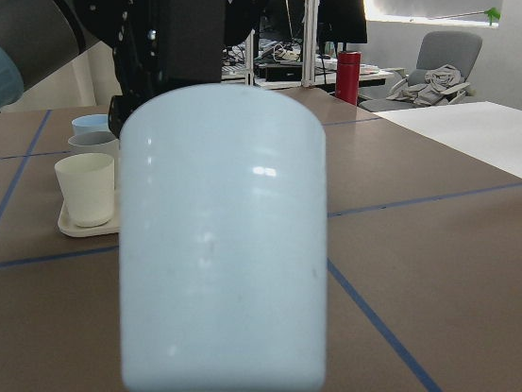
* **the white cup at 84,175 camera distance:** 0.55 meters.
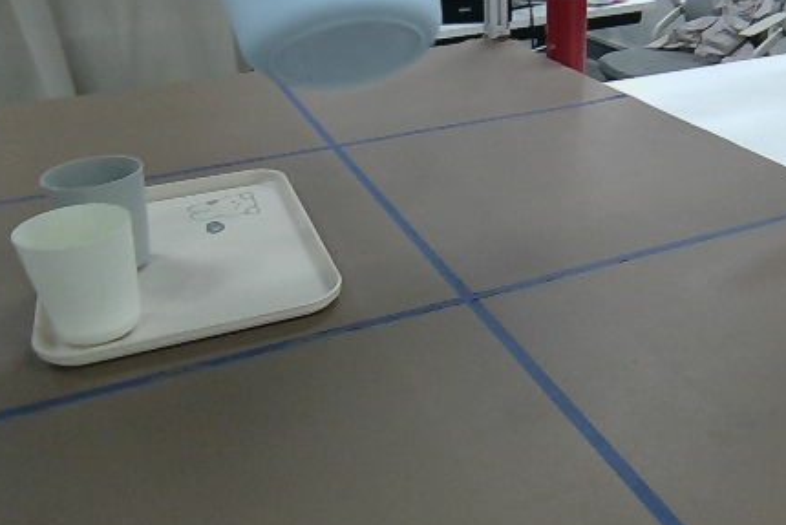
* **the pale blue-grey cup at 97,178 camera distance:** 0.74 meters.
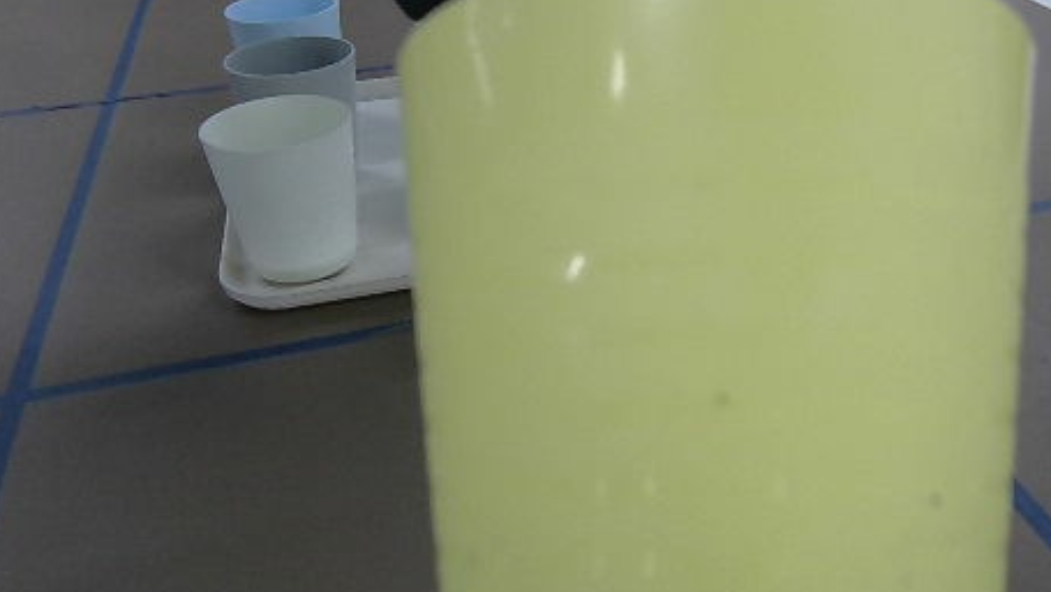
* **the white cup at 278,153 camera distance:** 0.53 meters.
